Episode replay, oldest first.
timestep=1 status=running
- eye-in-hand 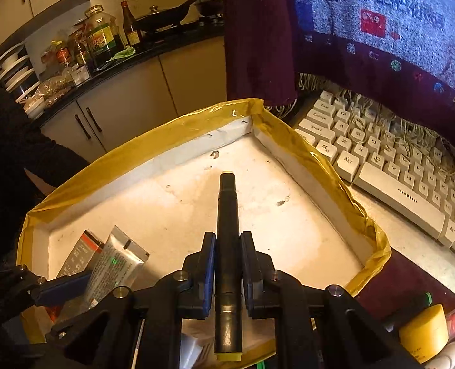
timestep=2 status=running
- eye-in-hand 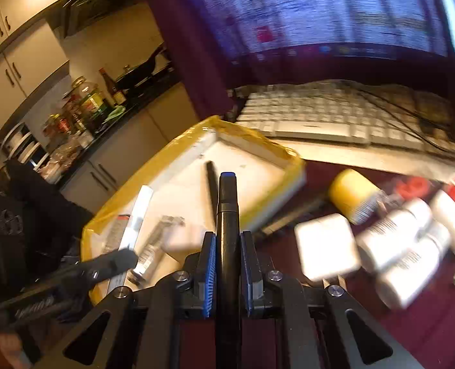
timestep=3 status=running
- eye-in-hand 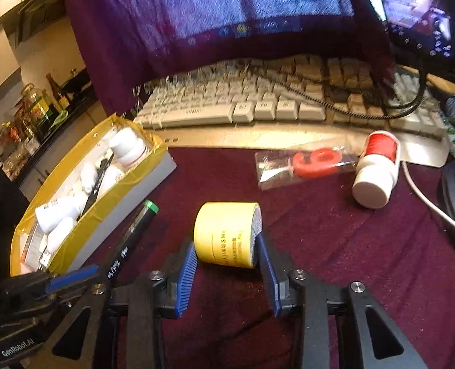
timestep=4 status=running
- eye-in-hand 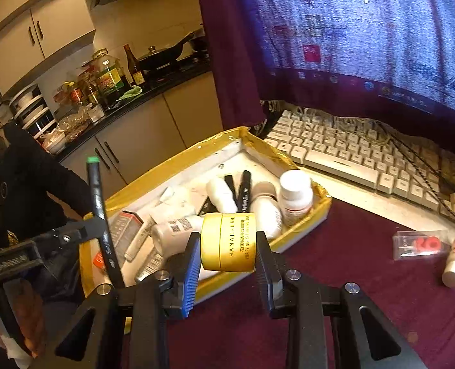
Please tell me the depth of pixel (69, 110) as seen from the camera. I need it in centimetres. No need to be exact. 76 cm
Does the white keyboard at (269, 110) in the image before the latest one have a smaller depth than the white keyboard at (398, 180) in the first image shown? no
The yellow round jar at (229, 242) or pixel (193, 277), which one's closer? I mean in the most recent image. pixel (193, 277)
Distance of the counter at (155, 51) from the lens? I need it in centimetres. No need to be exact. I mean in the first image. 64 cm
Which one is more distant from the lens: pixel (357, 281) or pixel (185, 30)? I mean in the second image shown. pixel (185, 30)
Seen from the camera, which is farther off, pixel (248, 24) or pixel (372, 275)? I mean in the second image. pixel (248, 24)
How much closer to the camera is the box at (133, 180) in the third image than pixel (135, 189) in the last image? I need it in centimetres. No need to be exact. 10 cm
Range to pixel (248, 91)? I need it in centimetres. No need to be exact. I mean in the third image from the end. 34 cm
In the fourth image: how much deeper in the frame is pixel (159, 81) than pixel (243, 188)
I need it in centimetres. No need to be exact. 66 cm
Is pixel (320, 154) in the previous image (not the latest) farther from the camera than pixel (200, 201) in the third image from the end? no
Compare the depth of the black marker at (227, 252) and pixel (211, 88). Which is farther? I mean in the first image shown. pixel (211, 88)
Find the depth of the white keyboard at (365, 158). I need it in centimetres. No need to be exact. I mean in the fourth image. 22 cm
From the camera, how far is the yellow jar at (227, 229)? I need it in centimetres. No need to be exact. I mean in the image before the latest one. 10 cm
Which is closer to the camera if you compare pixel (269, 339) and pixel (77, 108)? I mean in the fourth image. pixel (269, 339)
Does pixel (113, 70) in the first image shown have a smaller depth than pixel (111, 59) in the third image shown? no
